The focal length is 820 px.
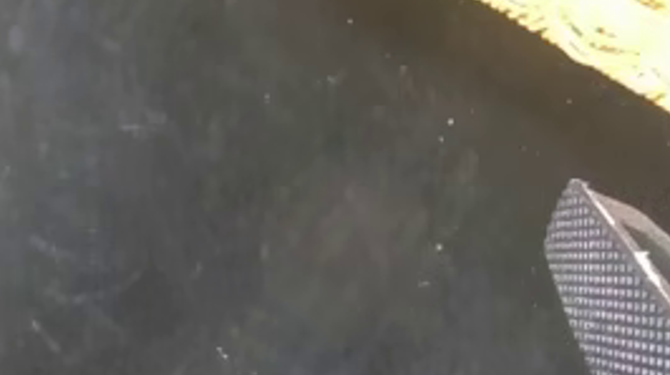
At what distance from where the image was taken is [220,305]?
26.4 centimetres

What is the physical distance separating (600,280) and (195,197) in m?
0.169

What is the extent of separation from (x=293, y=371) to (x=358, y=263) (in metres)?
0.041

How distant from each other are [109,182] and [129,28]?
53mm

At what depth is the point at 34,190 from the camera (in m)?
0.268

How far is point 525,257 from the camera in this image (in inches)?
10.54

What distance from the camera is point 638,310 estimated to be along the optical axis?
111mm

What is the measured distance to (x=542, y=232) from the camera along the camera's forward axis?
0.880 ft

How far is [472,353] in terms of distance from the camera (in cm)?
26.4

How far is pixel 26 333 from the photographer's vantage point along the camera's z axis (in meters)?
0.262

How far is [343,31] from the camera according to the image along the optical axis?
0.277 m

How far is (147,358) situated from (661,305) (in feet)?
0.622

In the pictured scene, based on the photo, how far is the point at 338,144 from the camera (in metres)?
0.272

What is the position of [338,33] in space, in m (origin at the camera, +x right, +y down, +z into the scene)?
(0.000, -0.050, 0.277)

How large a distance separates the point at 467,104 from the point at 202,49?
0.088m

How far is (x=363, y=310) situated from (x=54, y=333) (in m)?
0.103

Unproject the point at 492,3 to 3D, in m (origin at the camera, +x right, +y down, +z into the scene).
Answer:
(0.048, -0.057, 0.275)

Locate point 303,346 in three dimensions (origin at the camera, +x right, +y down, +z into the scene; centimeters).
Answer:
(-1.1, 5.1, 26.3)
